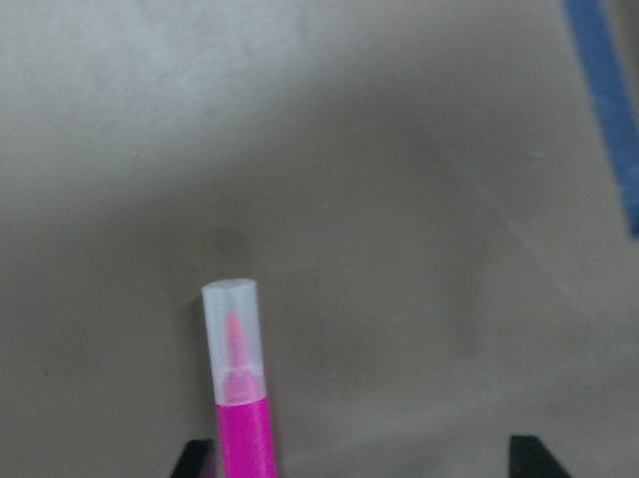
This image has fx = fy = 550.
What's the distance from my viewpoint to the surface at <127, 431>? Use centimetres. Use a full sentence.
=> The depth of the surface at <127, 431> is 20.4 cm.
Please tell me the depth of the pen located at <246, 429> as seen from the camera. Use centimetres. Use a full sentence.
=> Along the camera's viewing axis, the pen located at <246, 429> is 19.0 cm out.
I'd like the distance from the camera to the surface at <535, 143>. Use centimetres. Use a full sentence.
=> From the viewpoint of this photo, the surface at <535, 143> is 18.2 cm away.
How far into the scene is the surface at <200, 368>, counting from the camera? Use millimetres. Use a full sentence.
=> In this image, the depth of the surface at <200, 368> is roughly 200 mm.
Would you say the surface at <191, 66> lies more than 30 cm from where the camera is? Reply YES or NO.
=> NO
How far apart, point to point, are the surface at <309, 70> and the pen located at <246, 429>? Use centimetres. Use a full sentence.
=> The pen located at <246, 429> lies at a distance from the surface at <309, 70> of about 12.4 cm.
